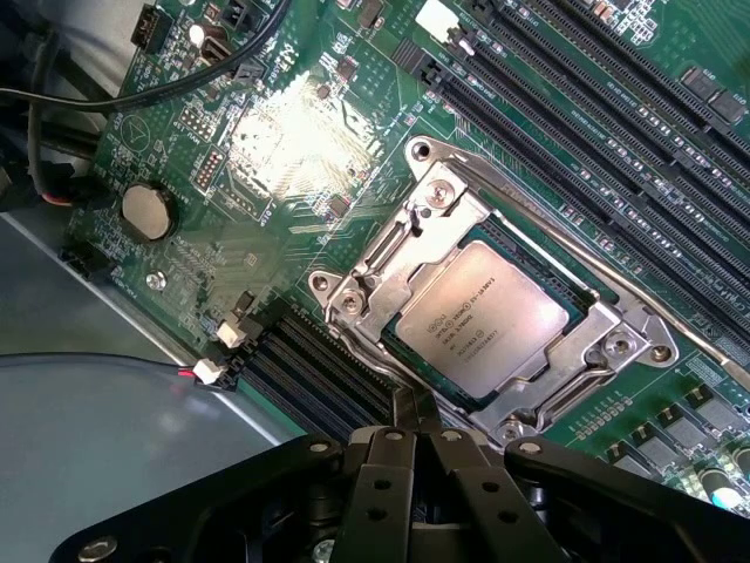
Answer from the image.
> What's the actual width across the cpu? Use cm. Digits only.
3.9
> What's the distance to the cpu from the camera position? Use cm. Digits only.
14.1
